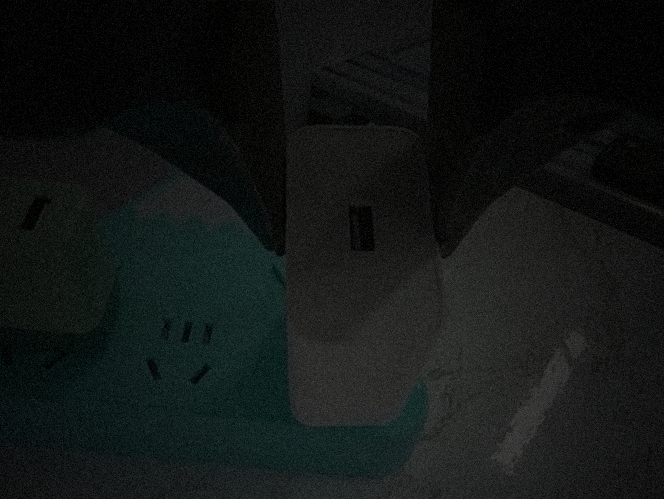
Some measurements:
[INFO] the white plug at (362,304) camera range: 117 mm
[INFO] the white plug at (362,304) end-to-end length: 71 mm
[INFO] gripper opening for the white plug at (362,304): 30 mm
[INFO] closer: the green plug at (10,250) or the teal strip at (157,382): the green plug
